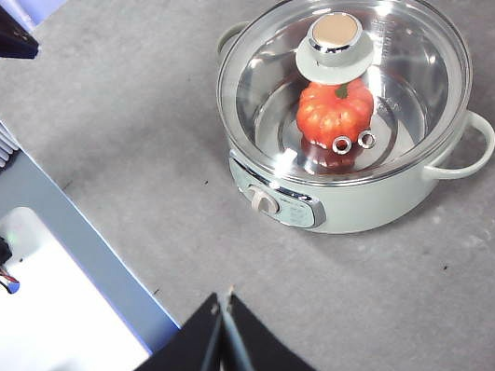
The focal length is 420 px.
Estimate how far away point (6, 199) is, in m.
1.644
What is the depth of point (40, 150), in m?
0.652
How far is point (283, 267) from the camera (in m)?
0.492
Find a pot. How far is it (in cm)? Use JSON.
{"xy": [354, 201], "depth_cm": 39.5}
